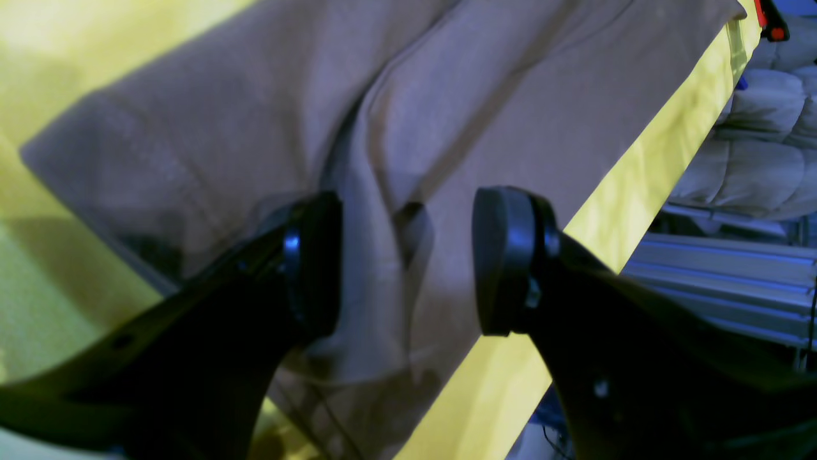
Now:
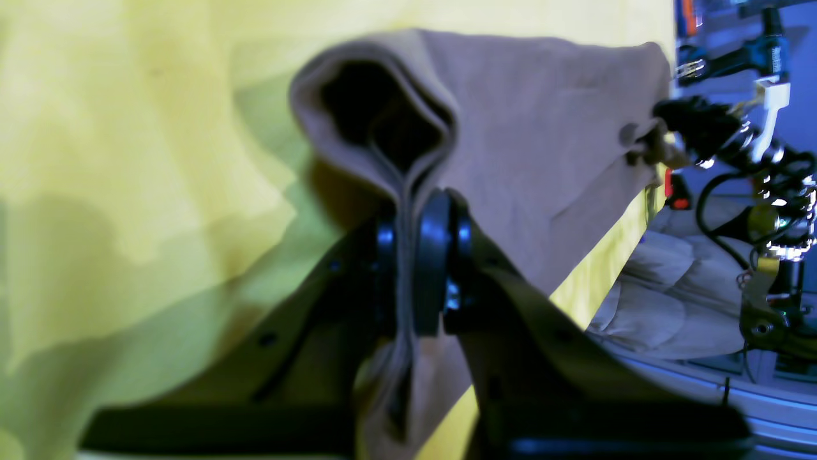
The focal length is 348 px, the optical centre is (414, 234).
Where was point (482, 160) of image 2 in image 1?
[426, 99]
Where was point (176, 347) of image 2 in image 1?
hidden
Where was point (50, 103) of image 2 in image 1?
out of view
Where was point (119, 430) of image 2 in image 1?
on the gripper
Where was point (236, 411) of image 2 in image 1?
on the gripper
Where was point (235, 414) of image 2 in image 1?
on the gripper
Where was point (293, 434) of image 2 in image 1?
on the gripper
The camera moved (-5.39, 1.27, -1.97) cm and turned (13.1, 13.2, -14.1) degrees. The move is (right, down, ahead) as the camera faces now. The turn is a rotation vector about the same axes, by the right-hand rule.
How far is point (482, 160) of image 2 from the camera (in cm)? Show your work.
In image 1: (426, 99)
Lens distortion: small
Corrected for the turn = (426, 99) rotated by (-13.1, -13.2, 14.1) degrees = (369, 180)
Parallax in x = 369 - 482 = -113 px
Pixels from centre = 369 - 414 = -45 px
Depth = (focal length × move right - pixels from centre × move ahead) / parallax = (348 × (-5.39) - (-45) × (-1.97)) / (-113) = (-1875.72 - 88.65) / (-113) = -1964.37 / (-113) = 17.4 cm
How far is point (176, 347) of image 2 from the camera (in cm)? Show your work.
In image 1: hidden, so can't triangulate
Depth by eye ≈ 9.1 cm
